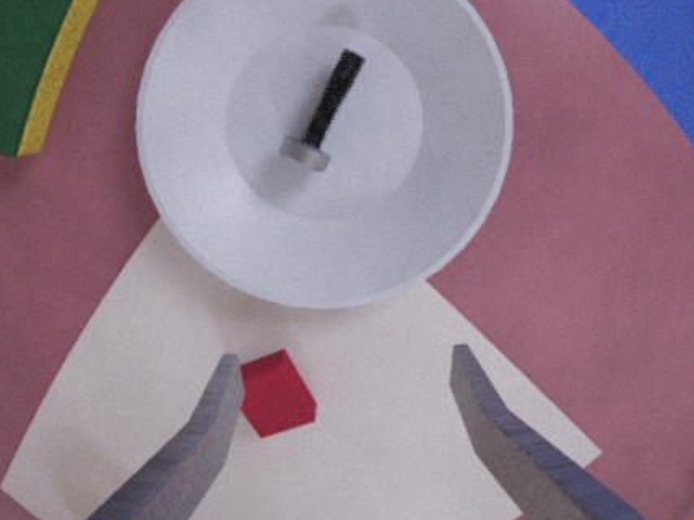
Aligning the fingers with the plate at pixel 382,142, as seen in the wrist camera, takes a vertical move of 0.058 metres up.
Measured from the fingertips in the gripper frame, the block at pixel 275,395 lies 0.031 metres to the left, 0.049 metres down and 0.051 metres forward.
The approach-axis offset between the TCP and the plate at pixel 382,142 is 0.068 metres.
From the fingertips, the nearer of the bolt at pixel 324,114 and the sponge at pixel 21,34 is the bolt.
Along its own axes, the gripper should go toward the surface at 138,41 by 0.087 metres to the left and 0.106 metres up.
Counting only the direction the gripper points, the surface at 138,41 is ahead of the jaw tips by 0.077 metres.
